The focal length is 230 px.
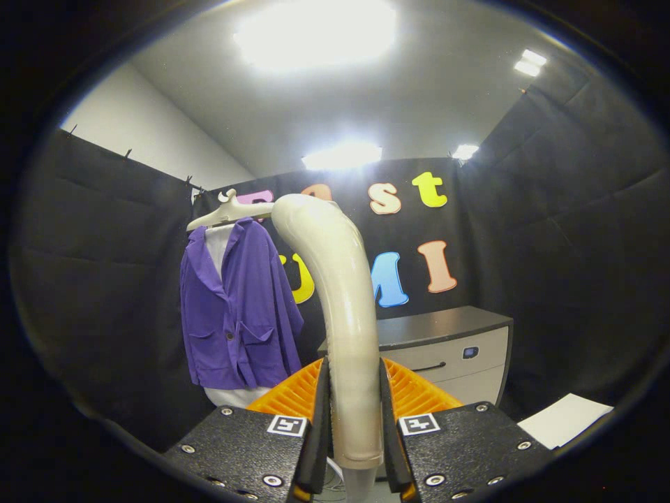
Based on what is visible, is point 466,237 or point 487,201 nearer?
point 487,201

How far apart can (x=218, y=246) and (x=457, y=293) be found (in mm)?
1079

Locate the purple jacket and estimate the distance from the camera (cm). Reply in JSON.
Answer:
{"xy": [241, 307], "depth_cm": 56.8}

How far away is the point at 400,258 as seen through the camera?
1.133 m

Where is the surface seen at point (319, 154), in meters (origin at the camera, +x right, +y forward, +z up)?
(-0.276, 3.355, 1.770)

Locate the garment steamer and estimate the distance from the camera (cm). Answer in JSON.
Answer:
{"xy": [345, 307], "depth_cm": 12.9}

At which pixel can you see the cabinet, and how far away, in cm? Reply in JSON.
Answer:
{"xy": [450, 349], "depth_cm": 47.5}

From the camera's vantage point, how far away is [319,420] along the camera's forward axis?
0.065m

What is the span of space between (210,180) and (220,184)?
0.772ft

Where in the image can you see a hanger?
(230, 209)

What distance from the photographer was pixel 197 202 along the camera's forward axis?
4.603ft

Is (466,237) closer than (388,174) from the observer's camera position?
Yes

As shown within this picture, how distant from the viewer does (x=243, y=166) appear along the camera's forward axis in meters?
3.535

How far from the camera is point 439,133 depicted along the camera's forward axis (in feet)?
8.765

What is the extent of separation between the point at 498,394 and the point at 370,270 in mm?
873

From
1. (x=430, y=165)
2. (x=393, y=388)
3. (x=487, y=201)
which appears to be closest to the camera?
(x=393, y=388)

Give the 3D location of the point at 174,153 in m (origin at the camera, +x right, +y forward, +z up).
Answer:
(-1.751, 1.787, 1.222)

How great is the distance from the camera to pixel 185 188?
135.9 centimetres

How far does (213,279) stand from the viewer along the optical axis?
1.978 ft

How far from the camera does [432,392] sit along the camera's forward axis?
7.8 cm

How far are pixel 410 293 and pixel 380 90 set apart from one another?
2529mm
